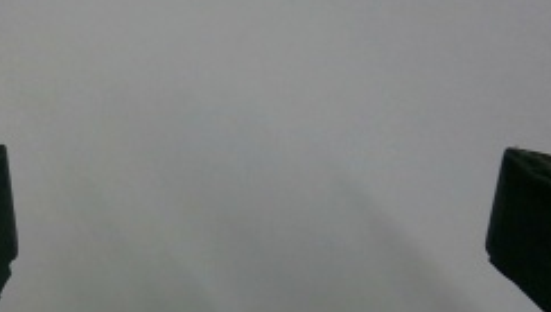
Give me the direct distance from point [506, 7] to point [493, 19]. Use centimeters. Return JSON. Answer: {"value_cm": 1.6}
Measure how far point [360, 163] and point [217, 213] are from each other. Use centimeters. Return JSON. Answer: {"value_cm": 6.0}
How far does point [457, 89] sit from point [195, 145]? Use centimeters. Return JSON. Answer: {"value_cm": 12.3}
